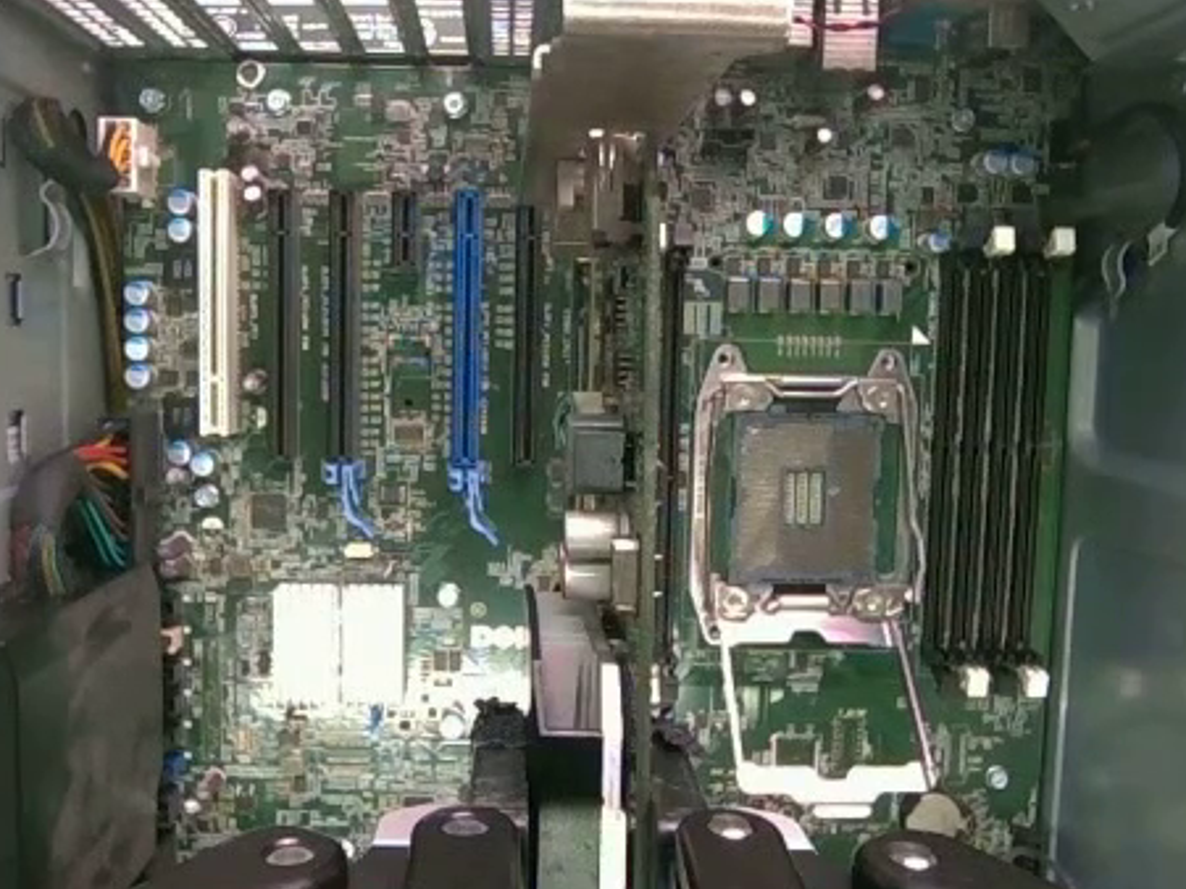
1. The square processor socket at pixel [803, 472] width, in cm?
roughly 5.2 centimeters
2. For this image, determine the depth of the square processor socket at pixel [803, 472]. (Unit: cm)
Maybe 35.4 centimeters.
